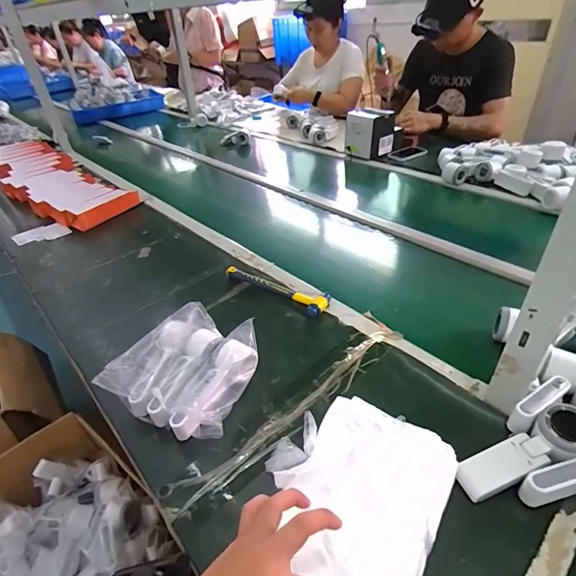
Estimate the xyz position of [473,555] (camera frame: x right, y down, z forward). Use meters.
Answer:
(0.197, 0.285, 0.397)

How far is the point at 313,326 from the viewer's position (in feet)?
2.252

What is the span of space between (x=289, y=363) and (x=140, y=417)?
24.4 centimetres

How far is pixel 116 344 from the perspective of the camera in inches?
28.77

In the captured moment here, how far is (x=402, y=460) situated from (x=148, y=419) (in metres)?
0.362

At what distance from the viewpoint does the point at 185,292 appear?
0.803 metres

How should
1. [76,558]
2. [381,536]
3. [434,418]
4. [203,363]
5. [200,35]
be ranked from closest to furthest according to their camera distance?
[381,536] < [434,418] < [203,363] < [76,558] < [200,35]

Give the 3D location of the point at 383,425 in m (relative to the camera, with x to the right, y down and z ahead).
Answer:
(0.118, 0.171, 0.462)

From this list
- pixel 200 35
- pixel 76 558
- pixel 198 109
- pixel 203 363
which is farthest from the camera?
pixel 200 35

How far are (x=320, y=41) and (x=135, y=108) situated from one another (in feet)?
3.880

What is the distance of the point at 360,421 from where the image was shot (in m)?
0.468

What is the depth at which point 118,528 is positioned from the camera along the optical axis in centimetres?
77.3

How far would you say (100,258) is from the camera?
37.39 inches

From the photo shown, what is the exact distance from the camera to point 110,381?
1.733ft

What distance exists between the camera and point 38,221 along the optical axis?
3.694 ft

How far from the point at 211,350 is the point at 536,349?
0.437 metres

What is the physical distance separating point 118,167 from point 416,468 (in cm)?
219.5

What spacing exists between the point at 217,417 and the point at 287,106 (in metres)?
1.922

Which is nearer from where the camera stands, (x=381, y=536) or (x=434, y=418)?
(x=381, y=536)

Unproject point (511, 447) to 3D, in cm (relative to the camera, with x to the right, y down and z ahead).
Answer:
(26.6, 19.0, 44.6)

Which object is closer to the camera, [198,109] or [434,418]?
[434,418]

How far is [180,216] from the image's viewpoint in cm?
111.8

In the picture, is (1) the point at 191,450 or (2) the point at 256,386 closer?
(1) the point at 191,450
